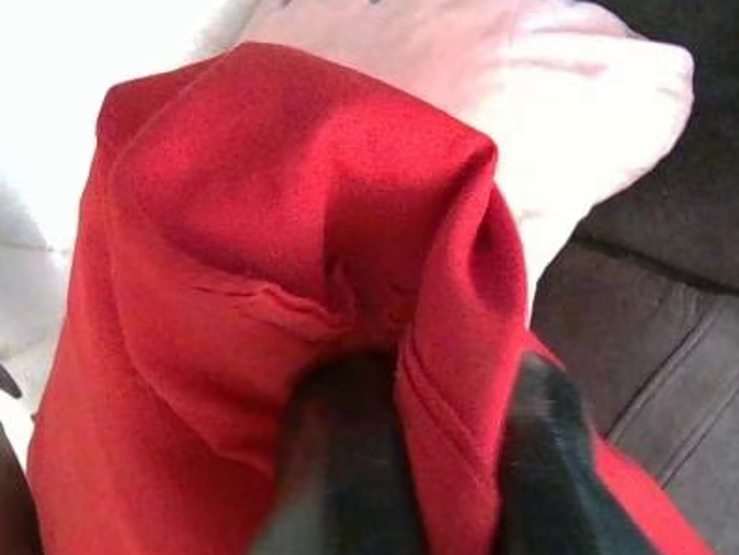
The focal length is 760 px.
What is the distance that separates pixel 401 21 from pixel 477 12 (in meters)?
0.048

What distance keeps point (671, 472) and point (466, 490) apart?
446 millimetres

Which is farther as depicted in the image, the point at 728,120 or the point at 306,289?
the point at 728,120

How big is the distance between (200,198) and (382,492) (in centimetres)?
4.0

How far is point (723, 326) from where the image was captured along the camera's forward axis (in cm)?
43.8

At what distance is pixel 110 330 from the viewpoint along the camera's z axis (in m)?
0.101

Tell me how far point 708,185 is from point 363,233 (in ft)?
1.377

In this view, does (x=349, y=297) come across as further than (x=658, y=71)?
No

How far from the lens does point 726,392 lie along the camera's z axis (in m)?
0.443

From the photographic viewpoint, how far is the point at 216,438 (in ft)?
0.293

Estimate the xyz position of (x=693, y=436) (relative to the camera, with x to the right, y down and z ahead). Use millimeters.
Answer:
(196, 97, 450)

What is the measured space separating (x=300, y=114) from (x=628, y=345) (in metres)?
0.422

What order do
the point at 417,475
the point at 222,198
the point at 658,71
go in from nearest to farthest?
1. the point at 417,475
2. the point at 222,198
3. the point at 658,71

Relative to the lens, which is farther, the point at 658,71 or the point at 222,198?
the point at 658,71

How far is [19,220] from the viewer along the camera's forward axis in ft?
1.998

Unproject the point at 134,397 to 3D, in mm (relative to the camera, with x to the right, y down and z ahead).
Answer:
(-31, 16, 98)

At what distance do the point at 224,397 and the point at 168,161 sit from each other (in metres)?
0.027

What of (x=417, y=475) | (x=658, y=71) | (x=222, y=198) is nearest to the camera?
(x=417, y=475)

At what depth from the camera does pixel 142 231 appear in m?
0.085

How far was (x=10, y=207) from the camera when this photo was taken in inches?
23.73

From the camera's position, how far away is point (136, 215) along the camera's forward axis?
85 mm

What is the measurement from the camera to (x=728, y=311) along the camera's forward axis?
43.5 cm

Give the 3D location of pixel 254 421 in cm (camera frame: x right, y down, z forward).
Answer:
(-1.3, 1.7, 8.5)
